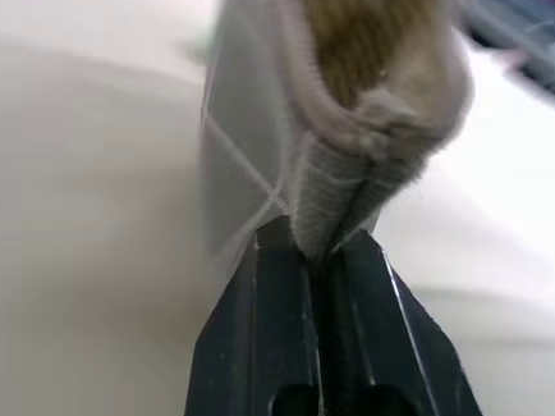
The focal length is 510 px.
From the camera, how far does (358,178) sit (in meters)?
0.062

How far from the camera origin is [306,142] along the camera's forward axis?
6.1 cm

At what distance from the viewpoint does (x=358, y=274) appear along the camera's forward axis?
0.225 ft

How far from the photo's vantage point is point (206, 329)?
65mm

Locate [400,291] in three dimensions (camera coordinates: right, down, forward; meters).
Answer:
(0.016, 0.011, 0.068)

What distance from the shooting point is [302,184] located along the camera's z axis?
6.6 cm

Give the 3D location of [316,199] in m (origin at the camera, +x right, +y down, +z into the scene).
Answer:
(0.005, -0.001, 0.066)

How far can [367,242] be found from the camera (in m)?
0.075

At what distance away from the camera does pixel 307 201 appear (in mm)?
67

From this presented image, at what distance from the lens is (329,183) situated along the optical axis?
63 millimetres

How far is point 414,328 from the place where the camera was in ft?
0.211
